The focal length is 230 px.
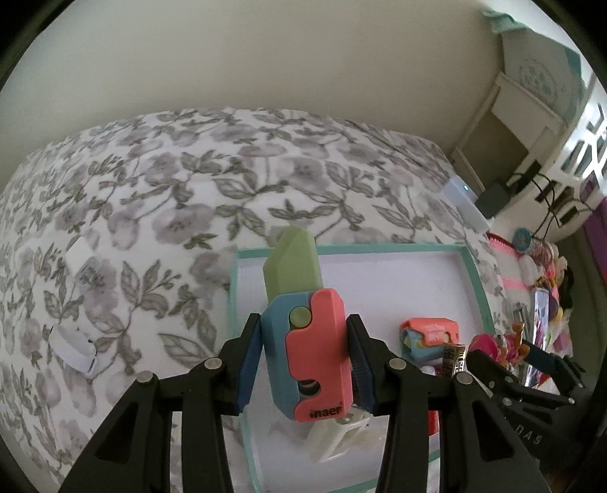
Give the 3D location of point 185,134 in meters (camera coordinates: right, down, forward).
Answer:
(-0.200, -0.215, 0.319)

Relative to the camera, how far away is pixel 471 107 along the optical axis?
1.236 ft

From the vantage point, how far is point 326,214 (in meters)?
0.28

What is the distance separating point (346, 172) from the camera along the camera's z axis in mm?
321

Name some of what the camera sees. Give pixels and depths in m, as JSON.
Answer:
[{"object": "tray", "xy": [478, 280], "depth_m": 0.240}, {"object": "toy knife", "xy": [307, 334], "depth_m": 0.103}]

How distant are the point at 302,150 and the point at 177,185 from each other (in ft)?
0.63

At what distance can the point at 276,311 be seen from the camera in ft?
0.35

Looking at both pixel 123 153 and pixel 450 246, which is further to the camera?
pixel 123 153

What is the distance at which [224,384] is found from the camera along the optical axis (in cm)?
7.0

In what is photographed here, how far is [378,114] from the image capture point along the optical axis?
1.412 ft

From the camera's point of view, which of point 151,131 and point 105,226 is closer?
point 105,226

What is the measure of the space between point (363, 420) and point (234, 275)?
0.16 metres

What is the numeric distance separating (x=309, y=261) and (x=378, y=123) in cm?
48.2

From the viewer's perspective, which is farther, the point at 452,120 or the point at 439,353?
the point at 452,120

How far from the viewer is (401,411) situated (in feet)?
0.17

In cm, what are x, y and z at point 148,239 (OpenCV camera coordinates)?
(-17.6, -2.4, 22.4)

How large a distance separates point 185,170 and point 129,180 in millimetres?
92

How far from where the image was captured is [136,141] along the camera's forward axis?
0.992 ft
